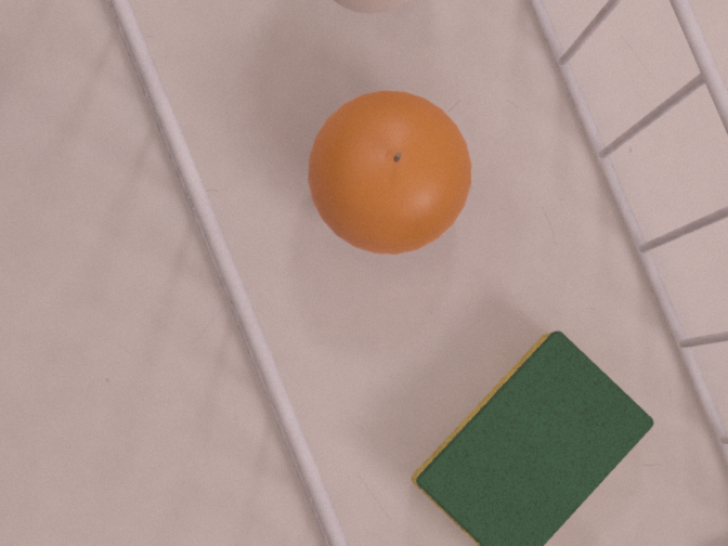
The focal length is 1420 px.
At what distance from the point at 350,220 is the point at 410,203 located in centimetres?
2.7

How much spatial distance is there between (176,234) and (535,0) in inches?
7.70

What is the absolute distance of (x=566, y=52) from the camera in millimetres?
634

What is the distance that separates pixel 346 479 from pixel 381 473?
0.053ft

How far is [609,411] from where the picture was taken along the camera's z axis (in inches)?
24.13

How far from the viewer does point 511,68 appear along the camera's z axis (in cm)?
65.3

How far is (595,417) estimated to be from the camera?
612mm

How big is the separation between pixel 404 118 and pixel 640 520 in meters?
0.211

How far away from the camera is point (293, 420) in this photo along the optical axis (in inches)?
18.37

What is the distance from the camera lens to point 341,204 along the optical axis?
587 millimetres

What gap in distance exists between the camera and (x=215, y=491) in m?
0.624

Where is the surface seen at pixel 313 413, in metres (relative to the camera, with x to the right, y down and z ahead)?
(-0.022, 0.062, 0.631)

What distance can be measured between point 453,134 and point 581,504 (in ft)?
0.548

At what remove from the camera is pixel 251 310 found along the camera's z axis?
18.50 inches

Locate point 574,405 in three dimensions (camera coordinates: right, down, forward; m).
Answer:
(0.091, 0.057, 0.612)

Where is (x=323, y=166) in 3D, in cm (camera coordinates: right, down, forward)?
(-1.7, -4.4, 59.0)

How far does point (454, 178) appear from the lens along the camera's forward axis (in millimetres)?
589

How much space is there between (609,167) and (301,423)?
7.11 inches
